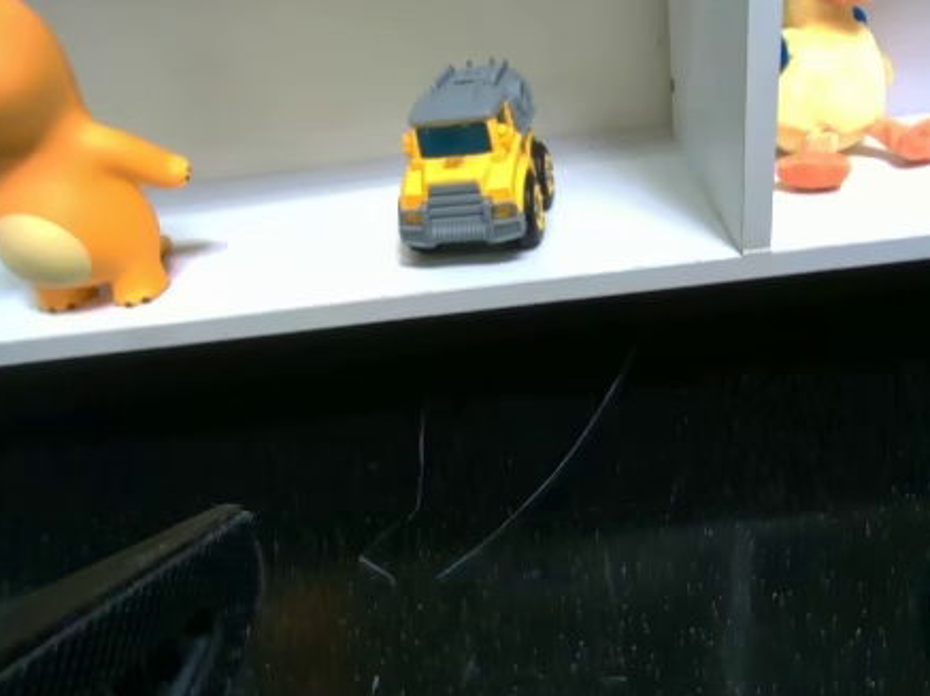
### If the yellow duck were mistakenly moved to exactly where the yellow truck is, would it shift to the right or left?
left

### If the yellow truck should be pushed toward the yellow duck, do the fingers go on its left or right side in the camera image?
left

